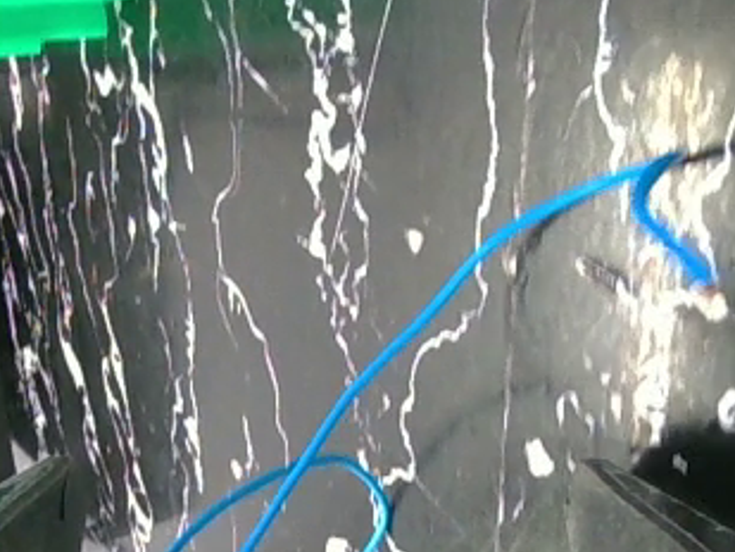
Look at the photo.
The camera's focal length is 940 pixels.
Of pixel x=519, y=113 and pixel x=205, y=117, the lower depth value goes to pixel x=519, y=113.
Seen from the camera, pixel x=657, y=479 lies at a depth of 5.7 in.
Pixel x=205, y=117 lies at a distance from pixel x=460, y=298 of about 4.2 in.
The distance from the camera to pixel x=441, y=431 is 7.5 in.
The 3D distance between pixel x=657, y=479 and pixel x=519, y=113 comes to 2.5 in.
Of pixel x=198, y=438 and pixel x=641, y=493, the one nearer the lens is pixel x=641, y=493.
